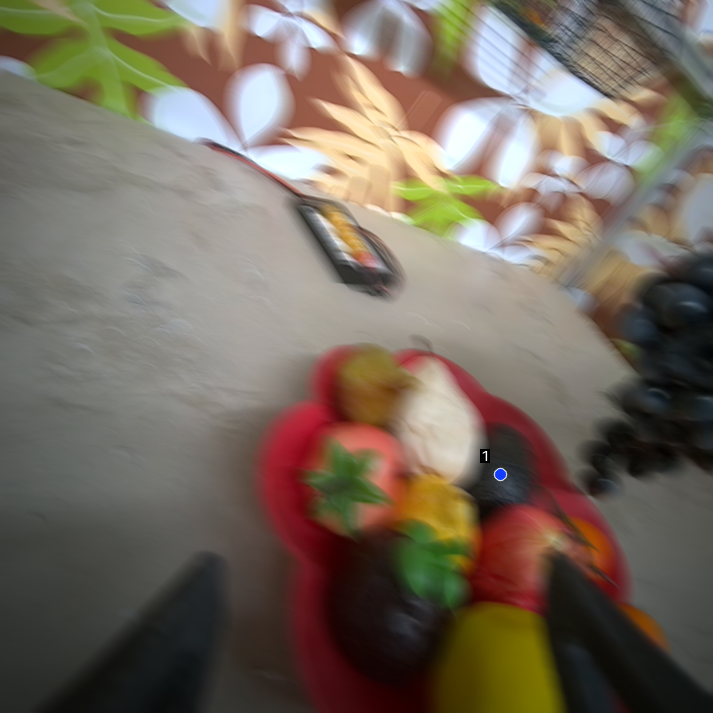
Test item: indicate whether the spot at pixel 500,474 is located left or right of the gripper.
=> Hmm, right.
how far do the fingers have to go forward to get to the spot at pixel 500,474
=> About 154 millimeters, forward only.
